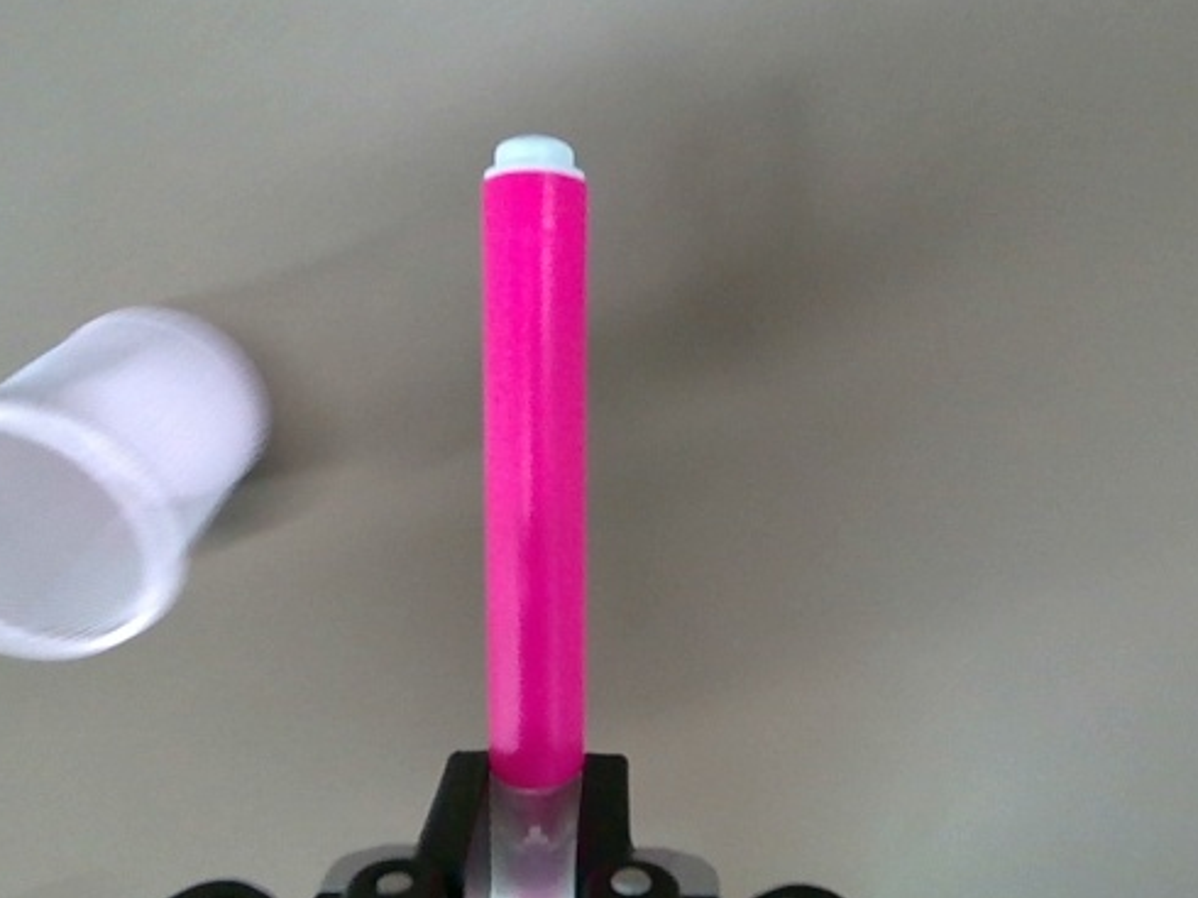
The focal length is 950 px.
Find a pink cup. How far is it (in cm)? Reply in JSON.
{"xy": [52, 483], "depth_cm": 35.6}
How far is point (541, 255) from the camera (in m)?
0.127
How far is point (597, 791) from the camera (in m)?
0.146
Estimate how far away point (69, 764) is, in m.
0.470
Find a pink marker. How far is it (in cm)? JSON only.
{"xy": [539, 493], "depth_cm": 13.0}
